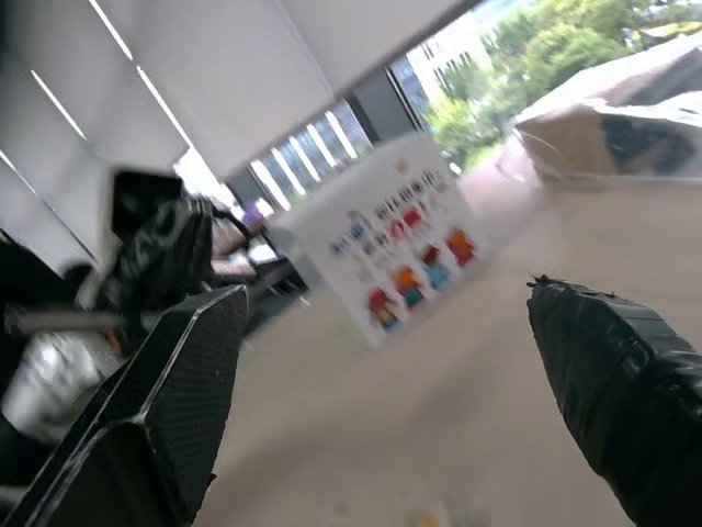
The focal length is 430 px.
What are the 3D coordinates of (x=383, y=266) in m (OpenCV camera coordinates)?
(0.038, 0.002, 0.429)

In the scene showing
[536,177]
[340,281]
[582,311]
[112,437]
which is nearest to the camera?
[112,437]

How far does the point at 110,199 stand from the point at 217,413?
7.63 inches

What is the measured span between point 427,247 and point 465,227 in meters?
0.052

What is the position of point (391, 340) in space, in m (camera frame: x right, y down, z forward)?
(0.045, 0.075, 0.425)

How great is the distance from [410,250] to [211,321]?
37.2 centimetres

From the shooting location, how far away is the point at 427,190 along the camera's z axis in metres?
0.441

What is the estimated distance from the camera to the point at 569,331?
0.268 ft

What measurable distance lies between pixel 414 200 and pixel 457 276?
0.309 ft

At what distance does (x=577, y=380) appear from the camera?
8.0 cm

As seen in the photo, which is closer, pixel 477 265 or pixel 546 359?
pixel 546 359

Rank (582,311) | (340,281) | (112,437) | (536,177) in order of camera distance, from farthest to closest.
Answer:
(536,177), (340,281), (582,311), (112,437)

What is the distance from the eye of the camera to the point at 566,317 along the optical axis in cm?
8.3

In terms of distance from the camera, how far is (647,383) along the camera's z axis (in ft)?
0.207

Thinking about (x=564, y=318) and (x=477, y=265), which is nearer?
(x=564, y=318)

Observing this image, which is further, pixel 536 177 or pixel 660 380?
pixel 536 177

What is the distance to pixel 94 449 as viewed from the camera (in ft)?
0.178

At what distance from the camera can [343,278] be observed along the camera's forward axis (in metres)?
0.414

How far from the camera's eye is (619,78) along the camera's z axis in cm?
43.5

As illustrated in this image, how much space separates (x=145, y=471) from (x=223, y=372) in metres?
0.025

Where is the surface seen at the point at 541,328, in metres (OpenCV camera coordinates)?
(0.043, 0.014, 0.094)

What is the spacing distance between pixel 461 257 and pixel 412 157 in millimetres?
117

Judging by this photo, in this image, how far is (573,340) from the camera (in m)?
0.081
